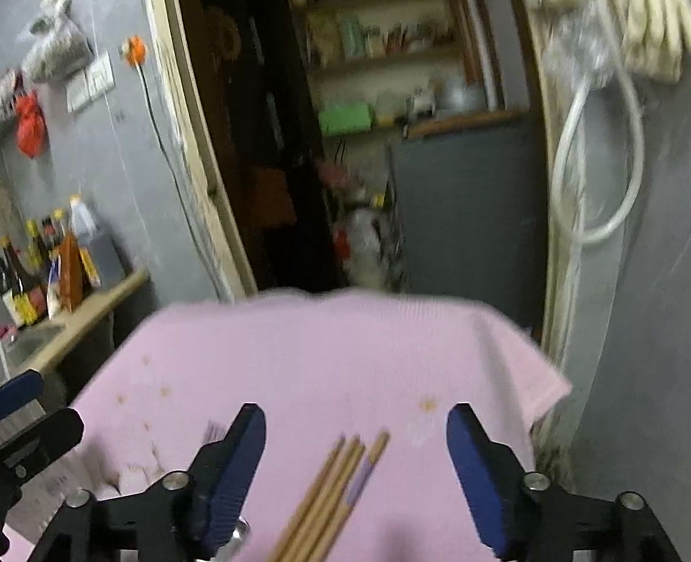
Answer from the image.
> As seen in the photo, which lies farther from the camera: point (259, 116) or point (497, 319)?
point (259, 116)
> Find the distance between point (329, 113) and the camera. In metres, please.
roughly 1.591 m
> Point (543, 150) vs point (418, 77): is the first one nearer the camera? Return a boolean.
true
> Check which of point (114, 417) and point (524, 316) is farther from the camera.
point (524, 316)
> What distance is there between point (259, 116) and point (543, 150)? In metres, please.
roughly 1.021 m
